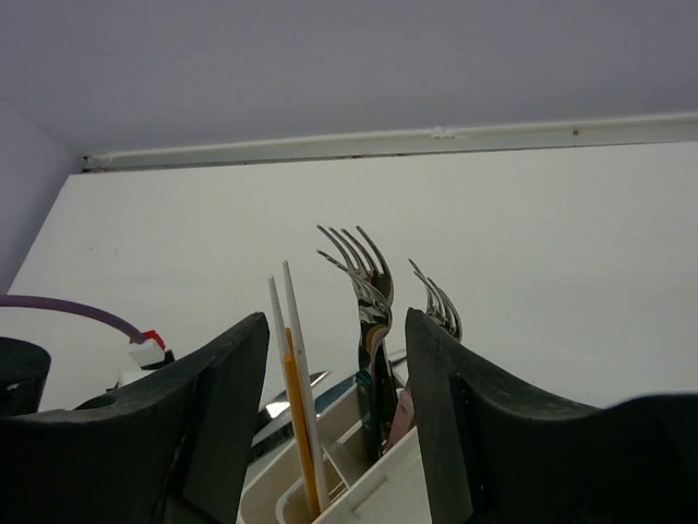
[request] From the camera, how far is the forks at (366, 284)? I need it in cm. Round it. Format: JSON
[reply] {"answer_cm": 22}
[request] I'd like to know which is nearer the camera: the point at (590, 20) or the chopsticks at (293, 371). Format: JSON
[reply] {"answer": "chopsticks at (293, 371)"}
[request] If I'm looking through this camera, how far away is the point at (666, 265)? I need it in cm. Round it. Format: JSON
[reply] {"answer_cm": 36}
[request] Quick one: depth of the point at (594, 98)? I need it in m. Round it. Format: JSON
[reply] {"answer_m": 0.43}
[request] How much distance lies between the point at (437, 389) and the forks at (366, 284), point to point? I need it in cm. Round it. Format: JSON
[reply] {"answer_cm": 12}
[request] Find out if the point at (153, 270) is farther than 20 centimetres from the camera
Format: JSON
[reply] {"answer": true}
